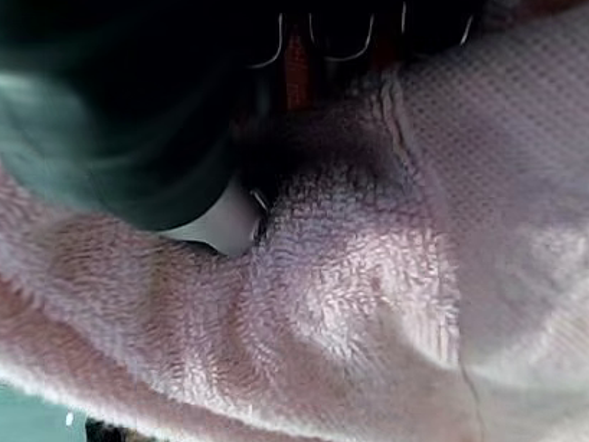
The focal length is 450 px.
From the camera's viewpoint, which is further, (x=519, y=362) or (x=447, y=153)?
(x=519, y=362)

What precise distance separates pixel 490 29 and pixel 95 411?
11.8cm

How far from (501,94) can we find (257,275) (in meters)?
0.058

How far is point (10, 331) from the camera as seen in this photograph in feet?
0.302

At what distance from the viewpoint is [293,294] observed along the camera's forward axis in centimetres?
9.6

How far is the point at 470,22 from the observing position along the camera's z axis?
0.101 metres

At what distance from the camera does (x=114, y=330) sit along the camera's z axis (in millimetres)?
91

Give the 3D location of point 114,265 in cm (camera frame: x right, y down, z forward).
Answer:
(-3.6, 0.9, 9.0)

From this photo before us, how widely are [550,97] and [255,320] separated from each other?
0.231ft

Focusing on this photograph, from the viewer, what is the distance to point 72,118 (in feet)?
0.185

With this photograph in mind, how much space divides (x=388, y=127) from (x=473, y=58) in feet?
0.068

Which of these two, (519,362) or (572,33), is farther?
(519,362)

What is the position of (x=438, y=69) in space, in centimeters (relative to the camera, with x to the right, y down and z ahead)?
(2.9, -3.0, 9.6)

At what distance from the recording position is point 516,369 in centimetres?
12.6

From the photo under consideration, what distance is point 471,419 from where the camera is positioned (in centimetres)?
15.1

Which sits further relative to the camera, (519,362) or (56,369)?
(519,362)

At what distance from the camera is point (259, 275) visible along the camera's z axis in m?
0.093

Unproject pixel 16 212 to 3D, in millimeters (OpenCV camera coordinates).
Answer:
(-51, -1, 84)

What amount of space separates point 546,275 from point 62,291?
10.8 cm

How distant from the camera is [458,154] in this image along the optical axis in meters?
0.092
